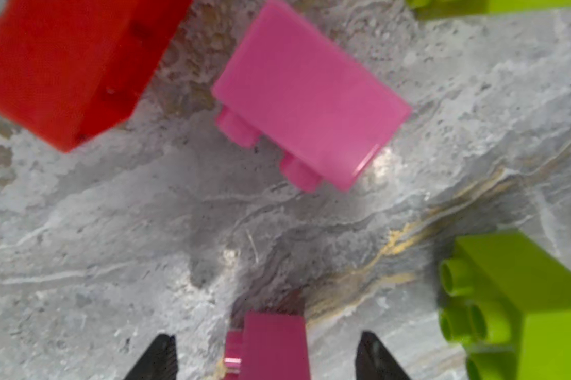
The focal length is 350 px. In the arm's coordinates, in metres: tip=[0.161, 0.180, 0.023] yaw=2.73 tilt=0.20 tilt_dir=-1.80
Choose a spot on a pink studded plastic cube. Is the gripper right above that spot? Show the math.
Pink studded plastic cube: at (295, 93)
Going straight down, the gripper lands at: (271, 354)
Error right in the image ≈ 0.004 m
Error up in the image ≈ 0.067 m
Image right, in the arm's axes = (cos(yaw), sin(yaw)) = (cos(2.73), sin(2.73)) = (-0.916, 0.400)
Image up, in the arm's axes = (-sin(yaw), cos(yaw)) = (-0.400, -0.916)
Move = error right × image right + error up × image up = 0.004 × (-0.916, 0.400) + 0.067 × (-0.400, -0.916) = (-0.030, -0.060) m
New position = tip + move = (0.161, 0.180) + (-0.030, -0.060) = (0.131, 0.120) m
Distance to move = √((-0.030)² + (-0.060)²) = 0.067 m
Lined up (within 0.02 m)? 0.067 ≥ 0.02, so no
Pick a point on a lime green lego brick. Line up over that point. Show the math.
Lime green lego brick: at (532, 323)
Going straight down, the gripper lands at: (271, 354)
Error right in the image ≈ 0.057 m
Error up in the image ≈ 0.022 m
Image right, in the arm's axes = (cos(yaw), sin(yaw)) = (cos(2.73), sin(2.73)) = (-0.916, 0.400)
Image up, in the arm's axes = (-sin(yaw), cos(yaw)) = (-0.400, -0.916)
Move = error right × image right + error up × image up = 0.057 × (-0.916, 0.400) + 0.022 × (-0.400, -0.916) = (-0.061, 0.003) m
New position = tip + move = (0.161, 0.180) + (-0.061, 0.003) = (0.100, 0.183) m
Distance to move = √((-0.061)² + 0.003²) = 0.061 m
Lined up before the move (within 0.02 m)? 0.061 ≥ 0.02, so no
